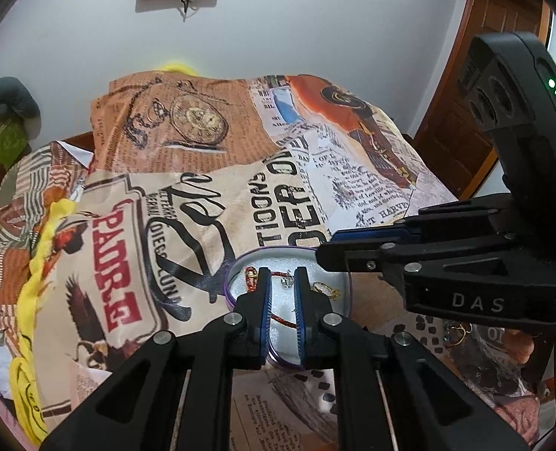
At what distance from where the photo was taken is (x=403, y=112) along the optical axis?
1.700 meters

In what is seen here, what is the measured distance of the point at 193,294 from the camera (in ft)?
0.594

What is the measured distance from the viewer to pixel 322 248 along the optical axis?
0.445 ft

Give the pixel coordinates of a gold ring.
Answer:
(327,288)

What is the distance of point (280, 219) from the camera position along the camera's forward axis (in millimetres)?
242

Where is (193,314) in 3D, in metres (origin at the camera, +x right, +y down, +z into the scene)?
(-0.070, 0.073, 0.171)

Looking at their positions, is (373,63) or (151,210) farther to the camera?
(373,63)

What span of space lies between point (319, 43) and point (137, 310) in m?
1.515

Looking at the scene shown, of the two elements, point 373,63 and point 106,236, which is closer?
point 106,236

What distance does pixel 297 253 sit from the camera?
0.193 meters

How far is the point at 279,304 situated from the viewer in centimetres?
16.7

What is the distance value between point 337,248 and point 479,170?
1314 millimetres

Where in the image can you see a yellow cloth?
(32, 294)

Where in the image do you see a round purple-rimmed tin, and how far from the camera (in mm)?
(344, 280), 181 mm

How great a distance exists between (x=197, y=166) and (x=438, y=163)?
208.5 centimetres

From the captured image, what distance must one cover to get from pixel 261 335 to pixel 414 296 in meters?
0.056

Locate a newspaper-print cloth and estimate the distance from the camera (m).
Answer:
(208, 185), 0.301 m

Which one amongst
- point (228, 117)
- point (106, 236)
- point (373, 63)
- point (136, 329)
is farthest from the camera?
point (373, 63)

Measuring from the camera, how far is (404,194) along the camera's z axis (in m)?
0.297

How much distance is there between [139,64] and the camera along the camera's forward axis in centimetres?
81.6

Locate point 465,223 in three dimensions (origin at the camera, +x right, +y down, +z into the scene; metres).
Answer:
(0.112, 0.000, 0.104)
